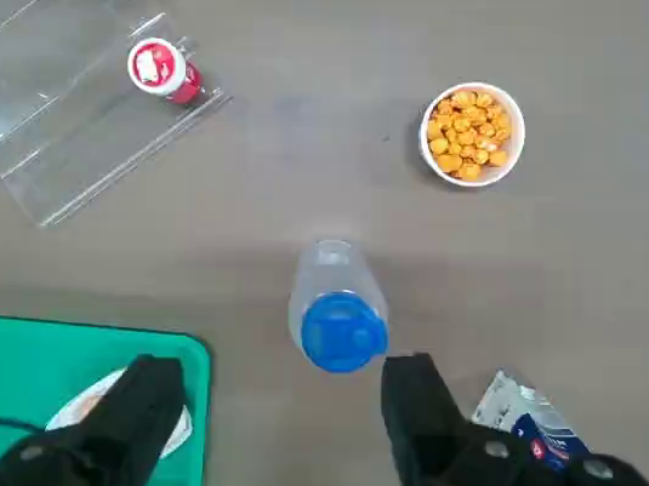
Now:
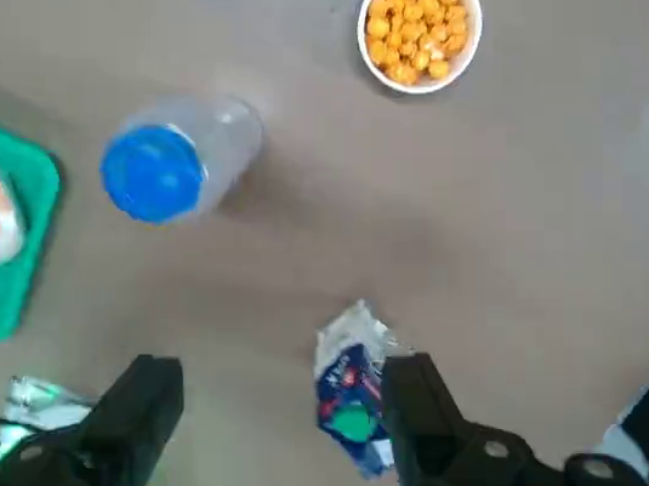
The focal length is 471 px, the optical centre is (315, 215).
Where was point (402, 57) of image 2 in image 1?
[464, 159]
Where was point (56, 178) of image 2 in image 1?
[207, 358]
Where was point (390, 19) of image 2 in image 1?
[445, 135]
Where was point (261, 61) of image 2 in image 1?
[345, 200]
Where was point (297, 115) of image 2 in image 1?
[389, 233]
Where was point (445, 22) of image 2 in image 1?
[489, 121]
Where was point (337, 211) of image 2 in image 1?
[450, 300]
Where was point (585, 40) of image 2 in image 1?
[601, 89]
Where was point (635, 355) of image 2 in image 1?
out of view
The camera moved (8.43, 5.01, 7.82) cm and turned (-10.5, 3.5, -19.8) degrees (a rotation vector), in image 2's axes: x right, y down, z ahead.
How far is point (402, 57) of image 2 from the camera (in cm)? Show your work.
Match in image 1: (464, 159)
Lens distortion: small
Without the rotation = (464, 159) rotated by (10.5, -3.5, 19.8) degrees = (462, 123)
Disparity in y = 123 - 57 = 66 px
Pixels from centre = 123 - 215 = -92 px
Depth = (focal length * move down - pixels from centre * move ahead) / disparity = (471 * 5.01 - (-92) * 7.82) / 66 = (2359.71 - (-719.44)) / 66 = 3079.15 / 66 = 46.7 cm
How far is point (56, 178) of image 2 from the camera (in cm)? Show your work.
Match in image 1: (207, 358)
Lens distortion: small
Without the rotation = (207, 358) rotated by (10.5, -3.5, 19.8) degrees = (153, 222)
Disparity in x = 153 - 56 = 97 px
Pixels from centre = 153 - 315 = -162 px
Depth = (focal length * move right - pixels from centre * move ahead) / disparity = (471 * 8.43 - (-162) * 7.82) / 97 = (3970.53 - (-1266.84)) / 97 = 5237.37 / 97 = 54.0 cm
